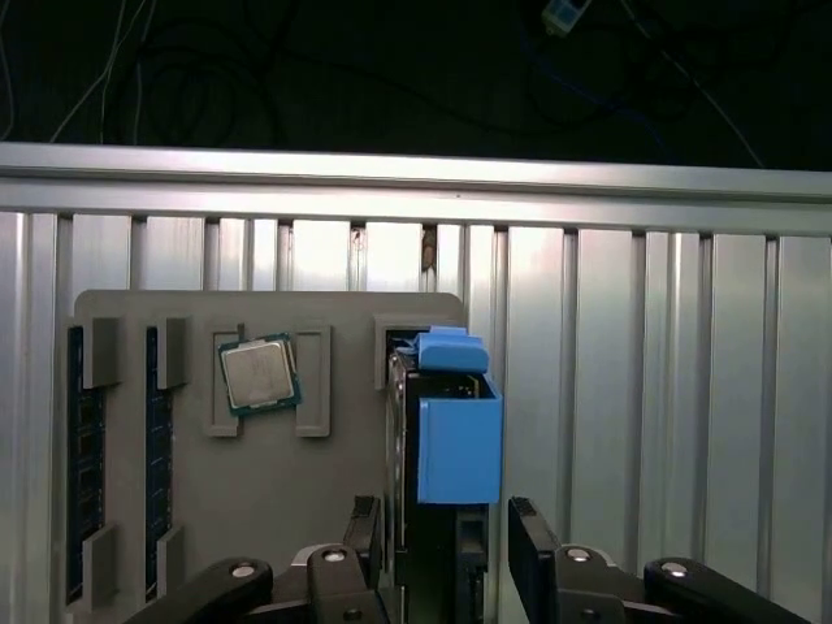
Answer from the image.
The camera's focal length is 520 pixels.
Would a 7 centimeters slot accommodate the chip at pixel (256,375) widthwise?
yep
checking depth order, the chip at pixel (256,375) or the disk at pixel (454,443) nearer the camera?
the disk
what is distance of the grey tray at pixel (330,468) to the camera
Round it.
about 28 centimeters
